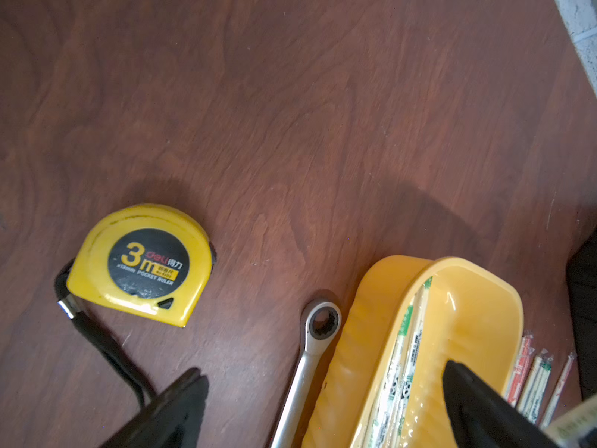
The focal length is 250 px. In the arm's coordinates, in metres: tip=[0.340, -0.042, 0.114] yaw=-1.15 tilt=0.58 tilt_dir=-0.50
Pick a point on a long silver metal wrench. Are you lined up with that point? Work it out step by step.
Long silver metal wrench: pixel (322, 313)
Going straight down, the gripper lands at: (266, 285)
Error right in the image ≈ 0.044 m
Error up in the image ≈ -0.029 m
Image right, in the arm's axes = (cos(yaw), sin(yaw)) = (cos(-1.15), sin(-1.15)) = (0.408, -0.913)
Image up, in the arm's axes = (-sin(yaw), cos(yaw)) = (0.913, 0.408)
Move = error right × image right + error up × image up = 0.044 × (0.408, -0.913) + (-0.029) × (0.913, 0.408) = (-0.009, -0.052) m
Goal = tip + move = (0.340, -0.042) + (-0.009, -0.052) = (0.331, -0.094) m
Distance to move = √((-0.009)² + (-0.052)²) = 0.053 m
Lined up (within 0.02 m)? 0.053 ≥ 0.02, so no
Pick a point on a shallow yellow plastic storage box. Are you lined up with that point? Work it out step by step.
Shallow yellow plastic storage box: pixel (474, 313)
Going straight down, the gripper lands at: (266, 285)
Error right in the image ≈ 0.188 m
Error up in the image ≈ -0.047 m
Image right, in the arm's axes = (cos(yaw), sin(yaw)) = (cos(-1.15), sin(-1.15)) = (0.408, -0.913)
Image up, in the arm's axes = (-sin(yaw), cos(yaw)) = (0.913, 0.408)
Move = error right × image right + error up × image up = 0.188 × (0.408, -0.913) + (-0.047) × (0.913, 0.408) = (0.034, -0.191) m
Goal = tip + move = (0.340, -0.042) + (0.034, -0.191) = (0.374, -0.233) m
Distance to move = √(0.034² + (-0.191)²) = 0.194 m
Lined up (within 0.02 m)? 0.194 ≥ 0.02, so no
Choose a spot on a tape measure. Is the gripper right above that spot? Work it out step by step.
Tape measure: pixel (145, 258)
Going straight down, the gripper lands at: (266, 285)
Error right in the image ≈ -0.066 m
Error up in the image ≈ 0.032 m
Image right, in the arm's axes = (cos(yaw), sin(yaw)) = (cos(-1.15), sin(-1.15)) = (0.408, -0.913)
Image up, in the arm's axes = (-sin(yaw), cos(yaw)) = (0.913, 0.408)
Move = error right × image right + error up × image up = -0.066 × (0.408, -0.913) + 0.032 × (0.913, 0.408) = (0.002, 0.073) m
Goal = tip + move = (0.340, -0.042) + (0.002, 0.073) = (0.342, 0.031) m
Distance to move = √(0.002² + 0.073²) = 0.073 m
Lined up (within 0.02 m)? 0.073 ≥ 0.02, so no
